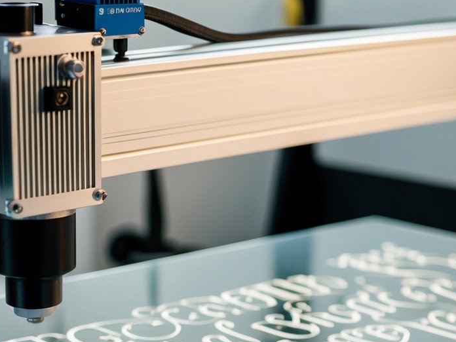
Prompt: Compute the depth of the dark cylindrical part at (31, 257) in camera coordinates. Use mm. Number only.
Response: 861

